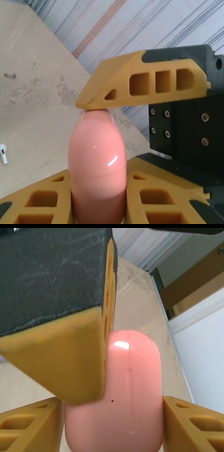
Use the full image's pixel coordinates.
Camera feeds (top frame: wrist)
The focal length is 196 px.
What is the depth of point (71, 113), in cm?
49.9
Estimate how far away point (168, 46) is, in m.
0.651
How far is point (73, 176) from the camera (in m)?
0.065
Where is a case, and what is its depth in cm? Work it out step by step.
Position in the image: (97, 163)
Edges: (68, 168), (126, 168)
Apparent size = 126 - 68 = 58 px
True size: about 2.0 cm
Distance = focal length * true size / apparent size = 196 * 2.0 / 58 = 6.8 cm
